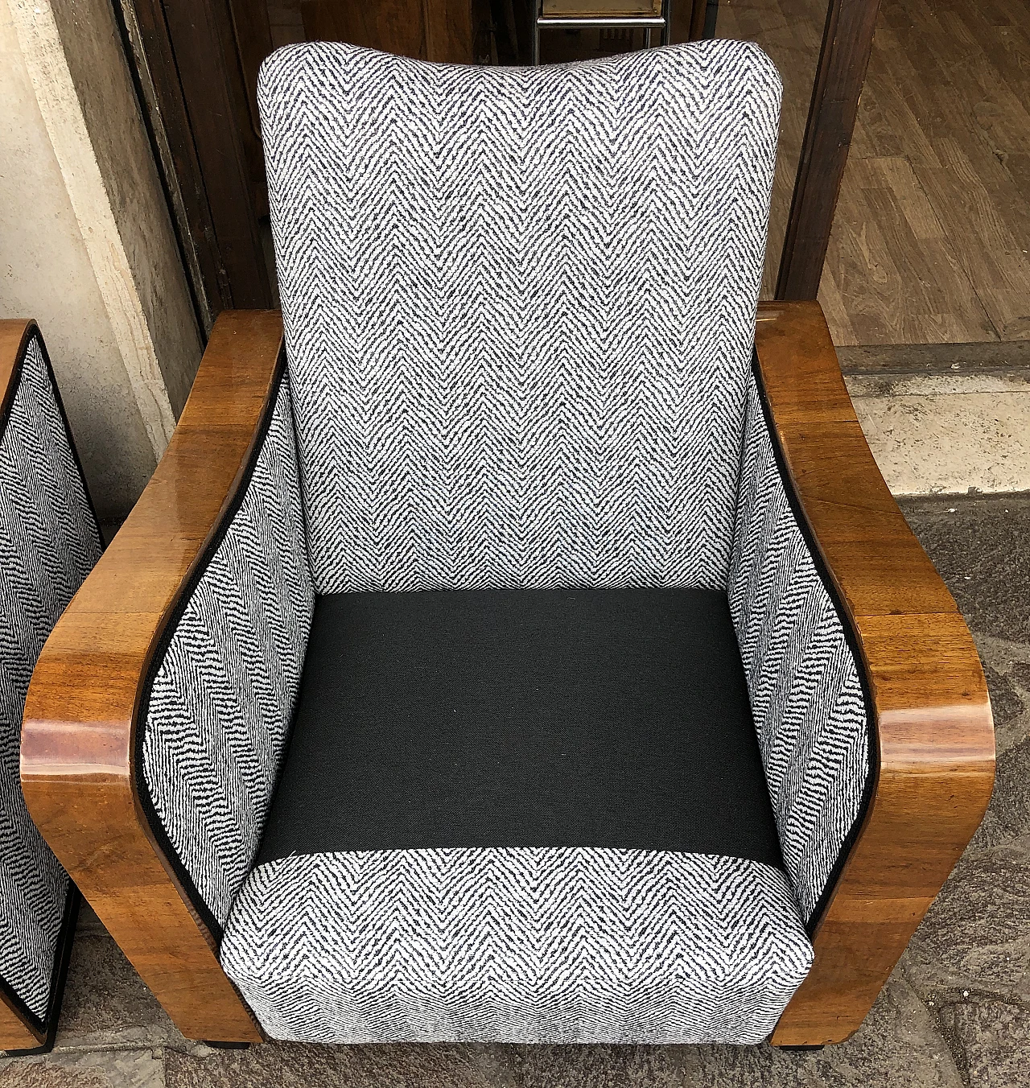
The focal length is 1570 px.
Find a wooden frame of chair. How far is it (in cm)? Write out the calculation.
Position in the image: (838, 525)
Edge pixels: (28, 694), (981, 682)
Size in the image = √((981 − 28)² + (694 − 682)²) = 953 px
True size ≈ 82.3 cm
Distance = focal length × true size ÷ size in the image = 1570 × 82.3 ÷ 953 = 135.6 cm
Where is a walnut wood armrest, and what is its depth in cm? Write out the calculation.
Position in the image: (897, 683)
Edge pixels: (816, 302), (859, 1020)
Size in the image = √((859 − 816)² + (1020 − 302)²) = 719 px
True size ≈ 62.0 cm
Distance = focal length × true size ÷ size in the image = 1570 × 62.0 ÷ 719 = 135.4 cm
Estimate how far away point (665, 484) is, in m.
1.636
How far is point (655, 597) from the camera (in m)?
1.685
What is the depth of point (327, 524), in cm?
165.9
